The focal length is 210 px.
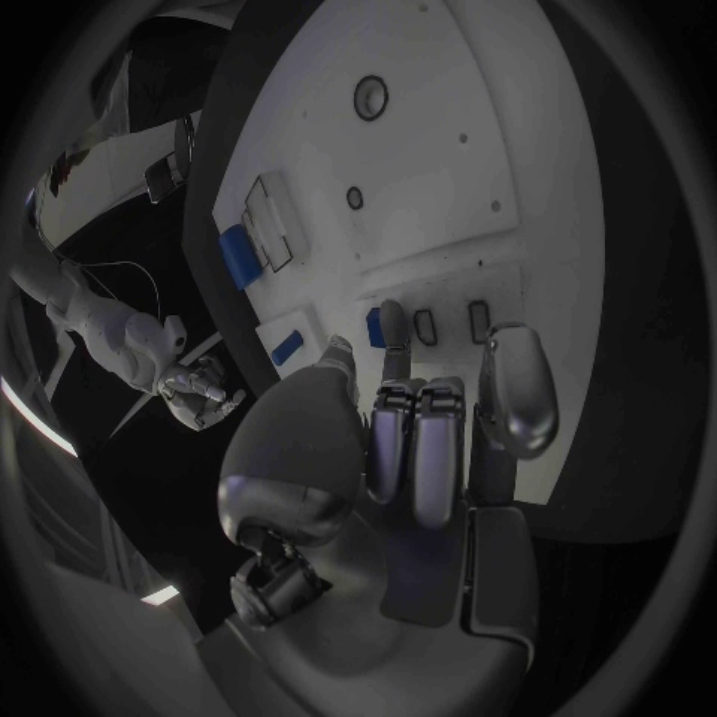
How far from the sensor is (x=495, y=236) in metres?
0.087

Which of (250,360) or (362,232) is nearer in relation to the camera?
(362,232)

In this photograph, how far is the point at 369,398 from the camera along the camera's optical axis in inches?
8.94

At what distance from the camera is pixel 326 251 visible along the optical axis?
0.520 feet

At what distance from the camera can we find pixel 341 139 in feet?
0.314

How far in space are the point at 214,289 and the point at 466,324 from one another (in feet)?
1.678

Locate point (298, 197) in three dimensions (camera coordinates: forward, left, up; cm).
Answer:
(14.4, 5.4, 10.9)

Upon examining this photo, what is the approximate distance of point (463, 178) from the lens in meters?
0.075

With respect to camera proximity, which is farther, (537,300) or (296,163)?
(296,163)

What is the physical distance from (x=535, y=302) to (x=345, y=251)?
0.420ft

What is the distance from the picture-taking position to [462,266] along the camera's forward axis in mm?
106

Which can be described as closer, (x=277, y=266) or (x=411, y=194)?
(x=411, y=194)

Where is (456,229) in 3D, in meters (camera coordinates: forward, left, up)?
(0.091, -0.050, 0.055)

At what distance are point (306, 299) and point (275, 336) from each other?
0.287 feet

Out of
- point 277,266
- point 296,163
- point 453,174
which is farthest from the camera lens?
point 277,266

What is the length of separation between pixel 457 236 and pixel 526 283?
4.5 centimetres

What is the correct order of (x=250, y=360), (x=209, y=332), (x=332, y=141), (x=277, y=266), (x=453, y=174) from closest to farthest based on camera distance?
(x=453, y=174)
(x=332, y=141)
(x=277, y=266)
(x=250, y=360)
(x=209, y=332)

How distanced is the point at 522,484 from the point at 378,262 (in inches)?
8.78

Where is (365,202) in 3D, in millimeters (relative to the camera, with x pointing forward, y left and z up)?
(111, -2, 78)

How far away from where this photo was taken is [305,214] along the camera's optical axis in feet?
0.491

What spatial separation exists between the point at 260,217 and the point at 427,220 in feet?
0.489

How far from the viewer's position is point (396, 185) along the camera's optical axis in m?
0.096

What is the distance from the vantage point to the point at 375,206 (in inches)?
4.29
